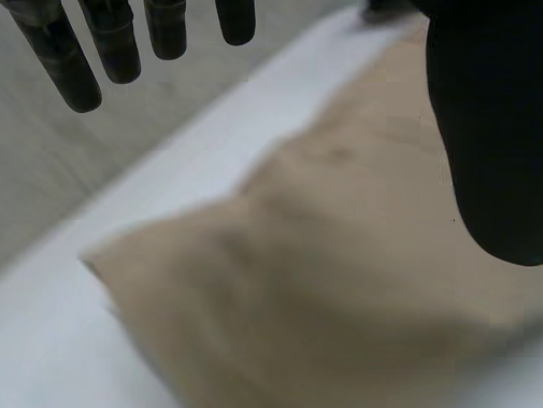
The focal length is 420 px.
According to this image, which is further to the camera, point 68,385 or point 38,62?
point 38,62

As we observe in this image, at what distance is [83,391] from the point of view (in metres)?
0.279

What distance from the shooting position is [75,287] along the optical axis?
0.413m

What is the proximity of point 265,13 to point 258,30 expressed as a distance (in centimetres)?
4.0

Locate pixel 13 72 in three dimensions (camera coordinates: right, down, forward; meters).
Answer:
(-0.356, -0.182, 0.562)

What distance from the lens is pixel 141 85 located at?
2.252ft

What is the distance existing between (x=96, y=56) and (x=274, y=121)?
30.9cm

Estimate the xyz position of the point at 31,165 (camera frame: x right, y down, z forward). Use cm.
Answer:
(-34.4, -5.6, 58.7)

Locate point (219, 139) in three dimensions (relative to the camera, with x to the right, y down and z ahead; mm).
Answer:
(-72, -90, 587)

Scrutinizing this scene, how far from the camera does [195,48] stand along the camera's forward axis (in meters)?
0.748

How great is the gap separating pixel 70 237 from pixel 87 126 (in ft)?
0.605

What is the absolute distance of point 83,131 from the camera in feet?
2.070

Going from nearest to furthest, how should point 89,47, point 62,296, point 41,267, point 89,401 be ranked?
1. point 89,401
2. point 62,296
3. point 41,267
4. point 89,47

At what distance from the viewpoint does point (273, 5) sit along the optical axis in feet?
2.819

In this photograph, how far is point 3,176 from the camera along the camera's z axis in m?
0.564

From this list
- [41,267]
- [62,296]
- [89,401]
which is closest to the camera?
[89,401]

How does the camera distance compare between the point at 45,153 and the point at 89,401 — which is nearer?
the point at 89,401

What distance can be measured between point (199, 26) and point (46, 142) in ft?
1.111

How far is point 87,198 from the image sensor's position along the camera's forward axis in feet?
2.117

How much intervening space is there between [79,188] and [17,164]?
0.301 feet

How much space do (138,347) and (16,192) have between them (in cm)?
40.8

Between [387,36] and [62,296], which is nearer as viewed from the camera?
[62,296]

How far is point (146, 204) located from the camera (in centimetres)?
51.4
